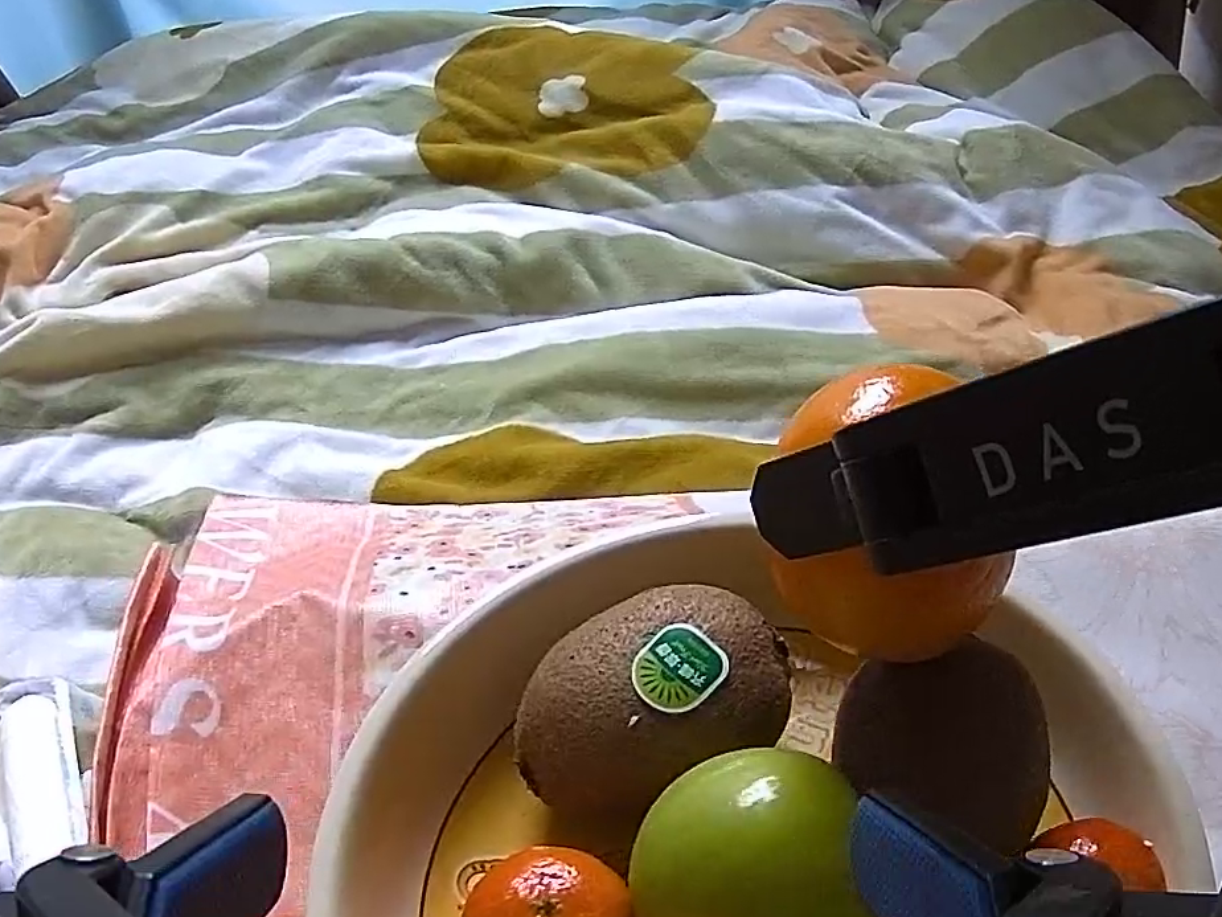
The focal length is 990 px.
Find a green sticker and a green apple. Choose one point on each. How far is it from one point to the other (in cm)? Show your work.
Green sticker: at (683, 664), depth ~ 20.9 cm
Green apple: at (741, 879), depth ~ 17.5 cm
Offset across the image ~ 3.8 cm
Depth offset = 20.9 - 17.5 = 3.4 cm
Distance = sqrt(offset across the image**2 + depth offset**2) = sqrt(3.8**2 + 3.4**2) = 5.1 cm
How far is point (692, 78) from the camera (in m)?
0.77
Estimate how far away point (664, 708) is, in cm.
20.6
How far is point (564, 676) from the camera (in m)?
0.22
